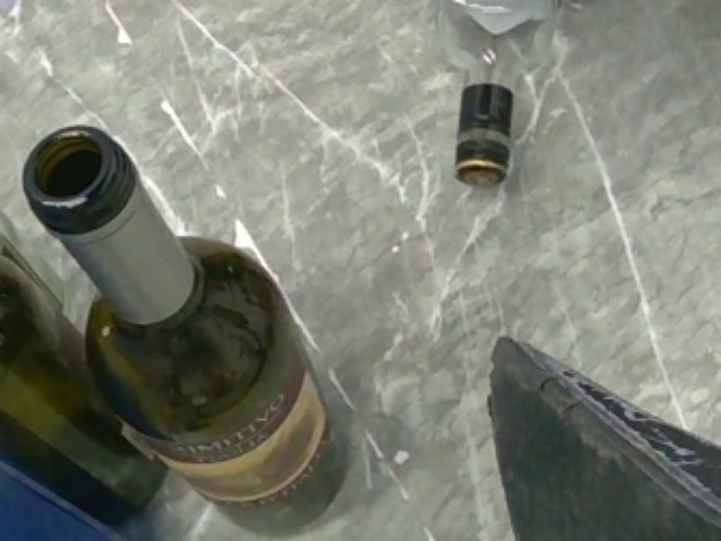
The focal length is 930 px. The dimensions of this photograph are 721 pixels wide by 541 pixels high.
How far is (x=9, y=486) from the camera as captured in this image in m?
0.314

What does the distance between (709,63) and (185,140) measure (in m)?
0.325

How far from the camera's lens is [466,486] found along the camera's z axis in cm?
47.7

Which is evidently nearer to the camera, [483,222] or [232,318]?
[232,318]

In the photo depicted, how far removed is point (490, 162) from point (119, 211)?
31.4cm

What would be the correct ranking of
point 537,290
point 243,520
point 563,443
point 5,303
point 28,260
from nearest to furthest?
1. point 563,443
2. point 5,303
3. point 243,520
4. point 28,260
5. point 537,290

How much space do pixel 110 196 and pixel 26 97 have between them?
1.454 ft

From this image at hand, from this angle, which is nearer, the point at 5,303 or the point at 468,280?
the point at 5,303

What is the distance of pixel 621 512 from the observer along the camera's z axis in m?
0.100

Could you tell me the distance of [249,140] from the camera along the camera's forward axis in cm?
58.8

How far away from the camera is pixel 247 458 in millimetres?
351

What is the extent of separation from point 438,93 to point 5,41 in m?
0.322

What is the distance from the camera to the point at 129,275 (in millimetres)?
261

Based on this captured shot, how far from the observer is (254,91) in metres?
0.606

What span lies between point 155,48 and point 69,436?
33.4cm

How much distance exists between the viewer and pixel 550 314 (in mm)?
514

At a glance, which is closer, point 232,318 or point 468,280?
point 232,318

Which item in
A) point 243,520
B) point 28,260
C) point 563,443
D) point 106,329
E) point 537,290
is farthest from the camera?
point 537,290

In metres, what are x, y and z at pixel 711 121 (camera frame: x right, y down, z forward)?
(0.201, -0.087, 0.558)

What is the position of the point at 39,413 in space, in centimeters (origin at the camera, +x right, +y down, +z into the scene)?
(-13.0, 5.8, 36.4)

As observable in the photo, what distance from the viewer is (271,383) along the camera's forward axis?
326 mm

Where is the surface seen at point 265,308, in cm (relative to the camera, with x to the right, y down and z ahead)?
(-3.4, 1.3, 32.3)

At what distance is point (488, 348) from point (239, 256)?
0.219 metres
